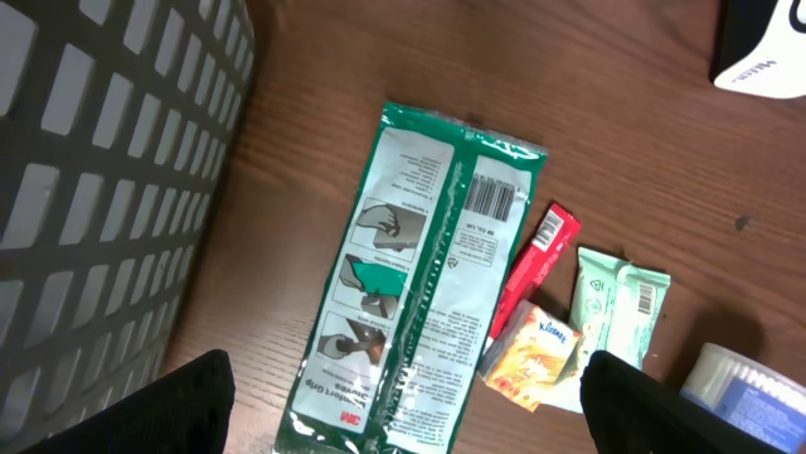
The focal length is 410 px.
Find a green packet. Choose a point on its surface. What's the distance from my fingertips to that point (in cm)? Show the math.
Where the fingertips would meet: pixel (402, 372), depth ≈ 9.5 cm
Green packet: pixel (446, 191), depth ≈ 32.6 cm
Forward = object depth − fingertip depth = 32.6 − 9.5 = 23.1 cm
Right of the fingertips ≈ 3.3 cm
Down from the fingertips ≈ -6.2 cm
Total distance = √(forward² + right² + down²) = √(23.1² + 3.3² + (-6.2)²) = 24.1 cm
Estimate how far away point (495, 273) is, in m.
0.33
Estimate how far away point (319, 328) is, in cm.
32.0
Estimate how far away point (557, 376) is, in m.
0.32
